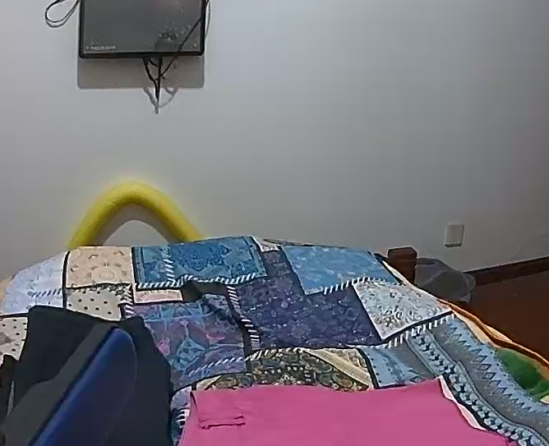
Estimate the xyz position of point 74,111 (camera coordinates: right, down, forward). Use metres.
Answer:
(-0.658, -0.347, 1.525)

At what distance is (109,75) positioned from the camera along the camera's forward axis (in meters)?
1.522

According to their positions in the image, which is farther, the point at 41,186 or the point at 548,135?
the point at 548,135

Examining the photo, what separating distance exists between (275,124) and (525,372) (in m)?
1.268

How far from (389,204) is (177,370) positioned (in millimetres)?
1354

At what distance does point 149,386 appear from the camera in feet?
1.902

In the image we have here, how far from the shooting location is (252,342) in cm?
79.1

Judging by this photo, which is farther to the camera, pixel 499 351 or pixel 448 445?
pixel 499 351

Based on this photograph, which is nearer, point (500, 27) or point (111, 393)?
point (111, 393)

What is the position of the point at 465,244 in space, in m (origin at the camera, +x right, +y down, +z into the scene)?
(0.824, 0.100, 2.084)

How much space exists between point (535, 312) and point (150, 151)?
1627 millimetres

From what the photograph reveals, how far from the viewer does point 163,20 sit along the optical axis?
1.438 m

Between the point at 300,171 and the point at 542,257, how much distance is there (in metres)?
1.357

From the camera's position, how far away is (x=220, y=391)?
0.584 meters

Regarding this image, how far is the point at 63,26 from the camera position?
143.4 cm

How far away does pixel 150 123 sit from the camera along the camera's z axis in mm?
1601

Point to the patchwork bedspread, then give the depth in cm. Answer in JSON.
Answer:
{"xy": [311, 305], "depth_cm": 85.8}

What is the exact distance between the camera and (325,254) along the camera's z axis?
1.022 m
